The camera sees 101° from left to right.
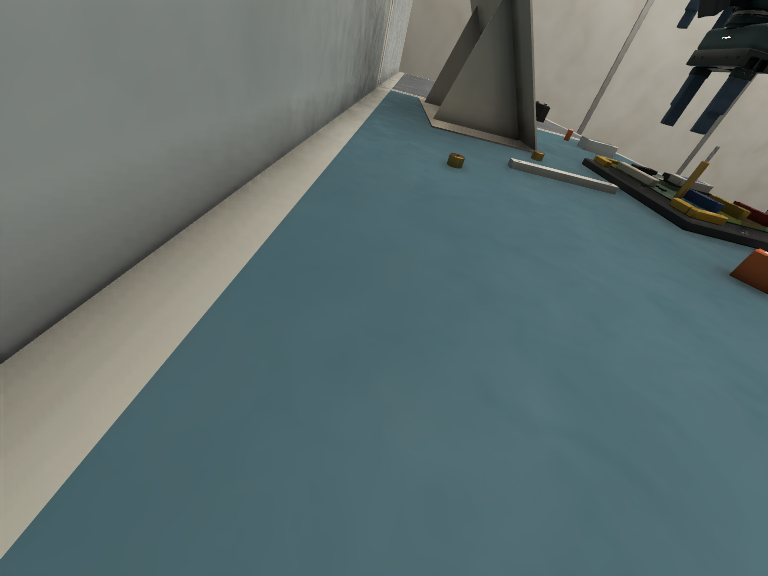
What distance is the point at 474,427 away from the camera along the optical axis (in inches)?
4.02

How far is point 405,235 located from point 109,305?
0.146m

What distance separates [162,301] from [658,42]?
419.8cm

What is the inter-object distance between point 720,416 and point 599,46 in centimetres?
388.2

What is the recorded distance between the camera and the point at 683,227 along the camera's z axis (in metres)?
0.361

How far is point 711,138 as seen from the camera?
3144 millimetres

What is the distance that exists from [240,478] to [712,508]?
139 mm

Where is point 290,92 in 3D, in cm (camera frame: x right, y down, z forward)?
(-7.6, -15.9, 25.8)

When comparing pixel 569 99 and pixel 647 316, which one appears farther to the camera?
pixel 569 99

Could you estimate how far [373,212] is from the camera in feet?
0.710

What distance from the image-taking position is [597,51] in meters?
2.832

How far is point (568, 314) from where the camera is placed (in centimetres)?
16.8

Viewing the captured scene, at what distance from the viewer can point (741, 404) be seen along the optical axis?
0.460 feet

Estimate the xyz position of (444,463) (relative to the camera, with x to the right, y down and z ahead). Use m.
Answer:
(0.017, 0.050, 0.091)

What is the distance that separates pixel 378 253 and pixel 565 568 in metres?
0.139

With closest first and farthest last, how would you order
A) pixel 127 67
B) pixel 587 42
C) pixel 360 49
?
pixel 127 67 → pixel 360 49 → pixel 587 42

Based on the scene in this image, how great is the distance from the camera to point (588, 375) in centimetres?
13.3

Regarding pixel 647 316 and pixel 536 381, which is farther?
pixel 647 316

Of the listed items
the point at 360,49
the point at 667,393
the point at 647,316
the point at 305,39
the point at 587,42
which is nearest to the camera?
the point at 667,393

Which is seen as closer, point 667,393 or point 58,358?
point 58,358

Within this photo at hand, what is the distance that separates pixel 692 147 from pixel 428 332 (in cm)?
458.3

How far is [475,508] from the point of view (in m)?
0.083

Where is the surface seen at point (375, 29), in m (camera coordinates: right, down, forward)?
(-0.017, -0.512, 0.630)
